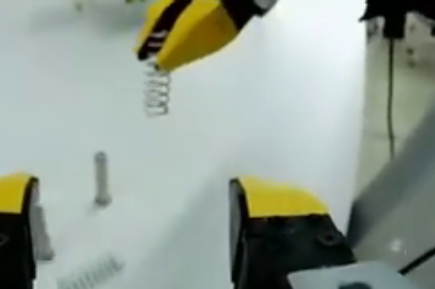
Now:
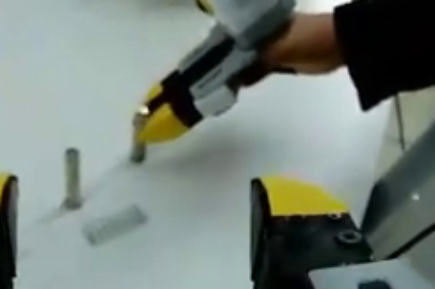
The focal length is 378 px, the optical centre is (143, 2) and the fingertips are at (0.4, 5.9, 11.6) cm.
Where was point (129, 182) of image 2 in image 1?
[100, 229]
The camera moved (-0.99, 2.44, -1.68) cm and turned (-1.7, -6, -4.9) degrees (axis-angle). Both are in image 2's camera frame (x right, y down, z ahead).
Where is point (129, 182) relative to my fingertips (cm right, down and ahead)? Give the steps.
In image 1: (100, 229)
Lens distortion: too large to triangulate
Estimated depth: about 32.0 cm
Right of the camera: about -1.3 cm
Down from the camera: about 16.5 cm
From the fingertips = (right, down, depth) - fingertips = (-1.3, 16.5, 32.0) - (0.4, 5.9, 11.6) = (-1.7, 10.6, 20.4) cm
Between the fingers? no
